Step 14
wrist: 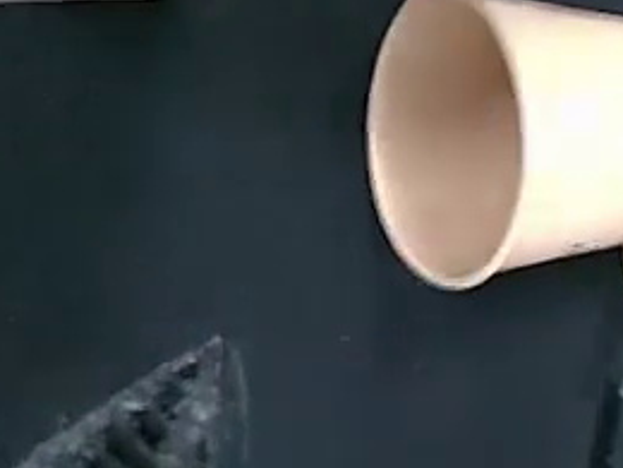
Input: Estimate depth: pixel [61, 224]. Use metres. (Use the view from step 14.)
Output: 0.277 metres
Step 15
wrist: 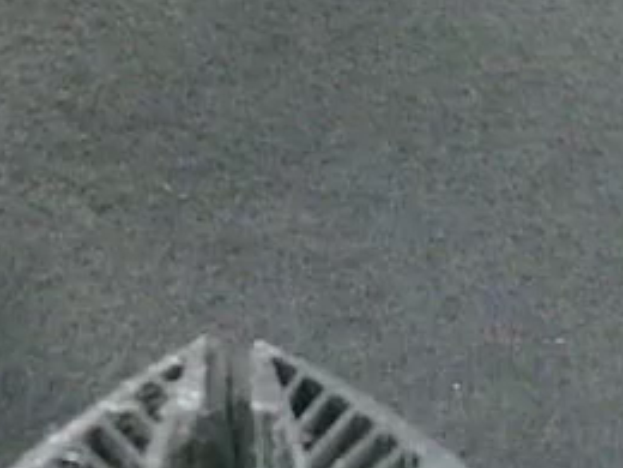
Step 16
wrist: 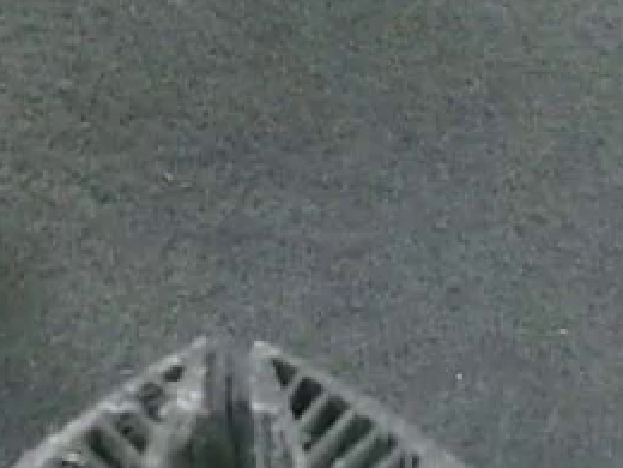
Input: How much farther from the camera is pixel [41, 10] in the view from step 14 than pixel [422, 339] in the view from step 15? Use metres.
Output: 0.065 metres
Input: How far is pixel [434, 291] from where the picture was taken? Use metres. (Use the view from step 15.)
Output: 0.211 metres
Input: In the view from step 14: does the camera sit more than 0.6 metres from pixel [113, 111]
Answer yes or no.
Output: No
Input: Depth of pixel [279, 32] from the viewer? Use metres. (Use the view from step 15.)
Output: 0.246 metres
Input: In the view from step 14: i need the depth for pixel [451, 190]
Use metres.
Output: 0.291 metres
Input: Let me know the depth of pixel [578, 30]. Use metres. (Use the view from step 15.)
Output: 0.258 metres
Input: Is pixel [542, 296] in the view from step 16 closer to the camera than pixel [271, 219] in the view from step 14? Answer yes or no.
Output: Yes
